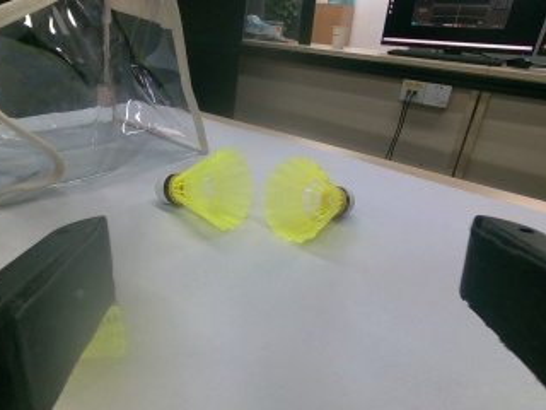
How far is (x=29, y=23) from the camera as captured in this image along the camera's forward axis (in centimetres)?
24.7

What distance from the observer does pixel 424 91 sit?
142.2cm

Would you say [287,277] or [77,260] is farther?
[287,277]

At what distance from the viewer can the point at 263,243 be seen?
0.286 m

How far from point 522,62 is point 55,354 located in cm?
178.5

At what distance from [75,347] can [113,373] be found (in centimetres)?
12.4

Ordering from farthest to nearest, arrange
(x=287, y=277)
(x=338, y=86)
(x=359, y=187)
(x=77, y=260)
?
(x=338, y=86) → (x=359, y=187) → (x=287, y=277) → (x=77, y=260)

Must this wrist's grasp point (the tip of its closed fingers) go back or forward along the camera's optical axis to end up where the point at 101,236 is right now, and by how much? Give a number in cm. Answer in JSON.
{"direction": "back", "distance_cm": 3.8}

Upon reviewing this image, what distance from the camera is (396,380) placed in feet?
0.604

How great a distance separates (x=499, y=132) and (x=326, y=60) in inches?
28.07

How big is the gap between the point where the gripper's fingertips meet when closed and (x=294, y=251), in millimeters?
169

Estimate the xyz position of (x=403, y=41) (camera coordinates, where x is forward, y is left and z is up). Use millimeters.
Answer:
(1684, -583, 730)

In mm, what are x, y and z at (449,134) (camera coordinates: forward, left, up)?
(1431, -665, 267)

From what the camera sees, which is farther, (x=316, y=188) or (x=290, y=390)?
(x=316, y=188)

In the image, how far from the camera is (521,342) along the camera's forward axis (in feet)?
0.265

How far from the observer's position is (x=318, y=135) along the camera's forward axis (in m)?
1.710

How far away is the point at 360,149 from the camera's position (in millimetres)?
1620

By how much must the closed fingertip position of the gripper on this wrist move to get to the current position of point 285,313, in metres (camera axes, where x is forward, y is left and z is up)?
(0.105, -0.004, -0.057)

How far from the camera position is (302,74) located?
1.658 m

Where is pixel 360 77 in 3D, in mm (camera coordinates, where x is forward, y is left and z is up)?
(1531, -357, 519)

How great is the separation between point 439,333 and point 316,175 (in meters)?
0.141

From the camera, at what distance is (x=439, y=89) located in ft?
4.575

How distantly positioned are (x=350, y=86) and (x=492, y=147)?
1.907 ft

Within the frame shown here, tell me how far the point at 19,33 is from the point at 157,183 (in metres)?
0.146

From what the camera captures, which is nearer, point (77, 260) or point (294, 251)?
point (77, 260)

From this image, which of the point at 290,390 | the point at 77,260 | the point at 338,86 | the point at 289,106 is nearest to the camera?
the point at 77,260

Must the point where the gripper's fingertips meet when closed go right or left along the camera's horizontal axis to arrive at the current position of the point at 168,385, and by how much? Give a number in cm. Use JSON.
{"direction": "left", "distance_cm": 5.1}
